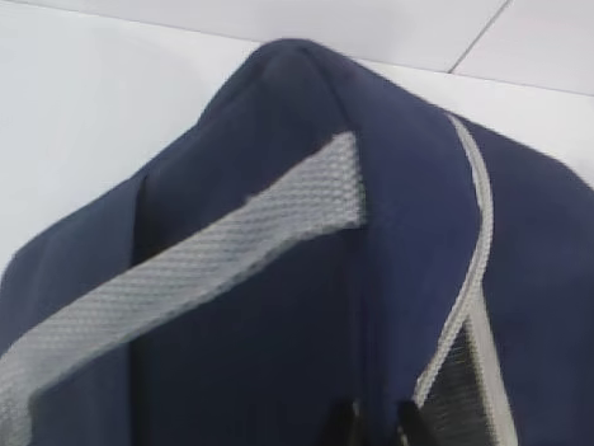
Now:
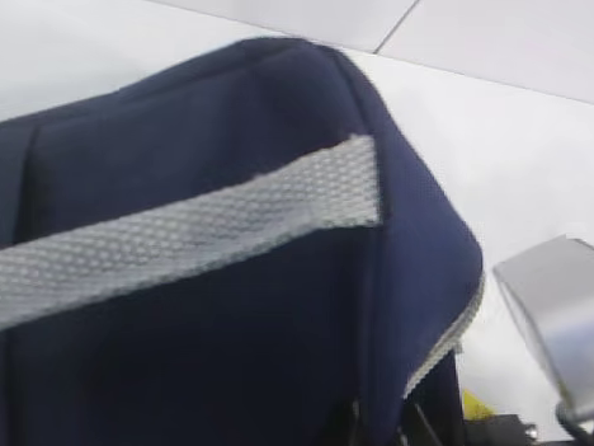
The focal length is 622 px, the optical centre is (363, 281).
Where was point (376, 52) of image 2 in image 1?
[450, 72]
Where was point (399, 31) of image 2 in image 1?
[473, 52]
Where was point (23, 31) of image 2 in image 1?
[133, 81]
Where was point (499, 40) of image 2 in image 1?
[572, 53]
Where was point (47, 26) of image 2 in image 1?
[154, 74]
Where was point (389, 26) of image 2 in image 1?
[463, 48]
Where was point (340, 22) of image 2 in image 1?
[417, 49]
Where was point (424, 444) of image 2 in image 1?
on the gripper
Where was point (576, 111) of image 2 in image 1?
out of view
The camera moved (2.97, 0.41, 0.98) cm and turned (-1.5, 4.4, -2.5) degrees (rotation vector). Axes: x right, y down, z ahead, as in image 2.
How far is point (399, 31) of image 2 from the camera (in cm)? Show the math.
Match in image 1: (473, 52)
Lens distortion: small
Without the rotation = (473, 52) rotated by (1.5, -4.4, 2.5) degrees = (435, 40)
Shift in x = 435 - 399 = 36 px
Pixels from centre = 435 - 363 = 72 px
Depth = (focal length * move right - pixels from centre * move ahead) / shift = (622 * 2.97 - 72 * 0.98) / 36 = (1847.34 - 70.56) / 36 = 1776.78 / 36 = 49.4 cm
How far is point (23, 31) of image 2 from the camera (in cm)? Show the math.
Match in image 1: (133, 81)
Lens distortion: small
Without the rotation = (133, 81) rotated by (1.5, -4.4, 2.5) degrees = (84, 45)
Shift in x = 84 - 23 = 61 px
Pixels from centre = 84 - 363 = -279 px
Depth = (focal length * move right - pixels from centre * move ahead) / shift = (622 * 2.97 - (-279) * 0.98) / 61 = (1847.34 - (-273.42)) / 61 = 2120.76 / 61 = 34.8 cm
